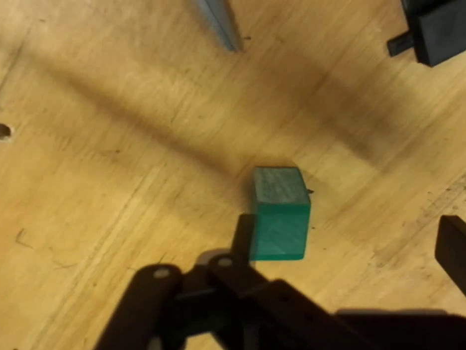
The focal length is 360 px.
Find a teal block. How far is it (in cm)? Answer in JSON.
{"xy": [281, 228], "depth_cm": 17.7}
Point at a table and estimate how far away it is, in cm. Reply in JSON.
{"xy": [110, 239], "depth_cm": 21.5}
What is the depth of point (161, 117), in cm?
18.4
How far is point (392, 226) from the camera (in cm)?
24.0
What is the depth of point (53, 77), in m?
0.17
